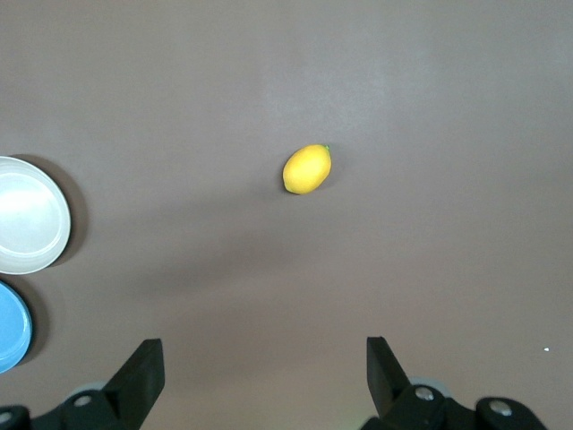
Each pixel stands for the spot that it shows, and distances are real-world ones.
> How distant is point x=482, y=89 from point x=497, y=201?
approximately 189 mm
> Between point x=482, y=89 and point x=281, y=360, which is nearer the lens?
point x=482, y=89
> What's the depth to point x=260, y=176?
approximately 582 mm
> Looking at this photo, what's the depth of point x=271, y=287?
approximately 617 mm
